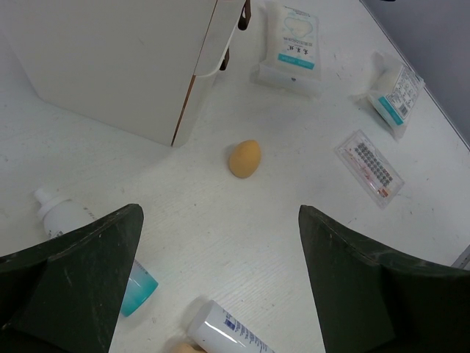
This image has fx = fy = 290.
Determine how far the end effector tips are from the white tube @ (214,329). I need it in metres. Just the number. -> 0.197
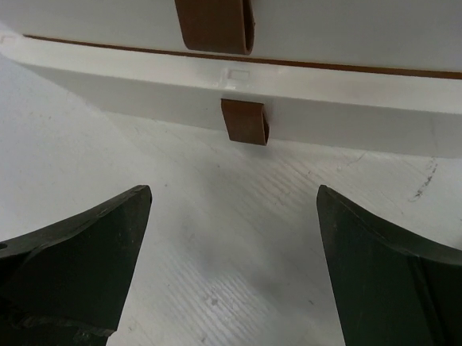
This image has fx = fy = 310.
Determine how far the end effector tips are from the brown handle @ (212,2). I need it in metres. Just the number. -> 0.088
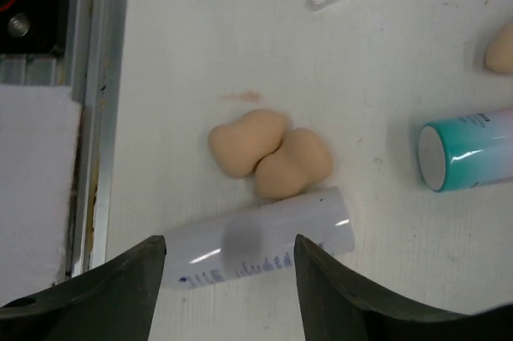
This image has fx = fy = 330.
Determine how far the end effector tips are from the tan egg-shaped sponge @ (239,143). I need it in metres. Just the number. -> 0.090
